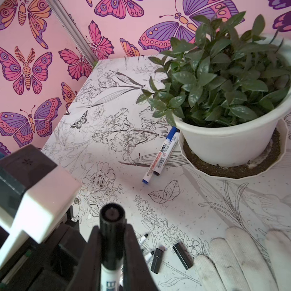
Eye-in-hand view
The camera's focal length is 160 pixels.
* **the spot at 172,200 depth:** 34.4 cm
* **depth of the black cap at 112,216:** 8.0 cm
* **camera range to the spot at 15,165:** 8.1 cm
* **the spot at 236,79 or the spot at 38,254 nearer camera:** the spot at 38,254
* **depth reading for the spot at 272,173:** 31.2 cm
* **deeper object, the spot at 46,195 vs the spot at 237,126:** the spot at 237,126
